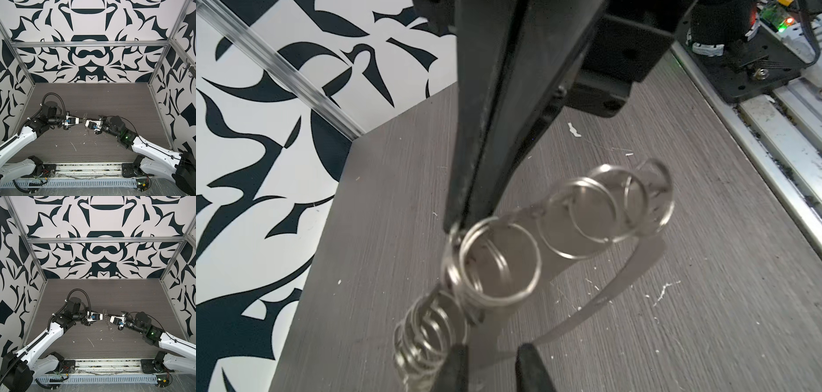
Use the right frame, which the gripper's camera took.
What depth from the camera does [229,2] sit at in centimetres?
56.3

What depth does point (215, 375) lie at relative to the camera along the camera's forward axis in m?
0.43

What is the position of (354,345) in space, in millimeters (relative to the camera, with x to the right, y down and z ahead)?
(-225, 201, 418)

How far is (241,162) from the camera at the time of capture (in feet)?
1.79

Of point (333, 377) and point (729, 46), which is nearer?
point (729, 46)

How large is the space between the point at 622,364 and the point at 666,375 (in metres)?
0.03

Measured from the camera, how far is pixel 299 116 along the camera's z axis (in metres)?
0.69

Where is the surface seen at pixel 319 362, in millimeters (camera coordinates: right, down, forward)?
(-287, 235, 432)

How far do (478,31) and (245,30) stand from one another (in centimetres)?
81.5

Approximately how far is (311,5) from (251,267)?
500mm

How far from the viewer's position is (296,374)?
44.3 centimetres

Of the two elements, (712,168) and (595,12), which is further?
(712,168)

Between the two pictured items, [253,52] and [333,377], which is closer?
[333,377]

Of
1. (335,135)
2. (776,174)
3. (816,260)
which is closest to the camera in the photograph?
(816,260)

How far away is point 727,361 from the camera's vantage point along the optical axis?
0.24 metres

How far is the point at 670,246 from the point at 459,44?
0.29 m

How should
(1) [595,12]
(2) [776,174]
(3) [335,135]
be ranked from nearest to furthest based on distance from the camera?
(1) [595,12] < (2) [776,174] < (3) [335,135]

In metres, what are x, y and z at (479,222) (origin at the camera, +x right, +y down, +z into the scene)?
(-0.009, 0.007, 0.090)

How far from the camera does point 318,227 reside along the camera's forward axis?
64.9 centimetres

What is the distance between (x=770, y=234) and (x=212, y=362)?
0.73 m

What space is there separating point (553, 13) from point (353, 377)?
1.550ft

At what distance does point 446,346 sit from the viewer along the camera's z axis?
0.11 meters

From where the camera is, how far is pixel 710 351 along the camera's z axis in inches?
9.83
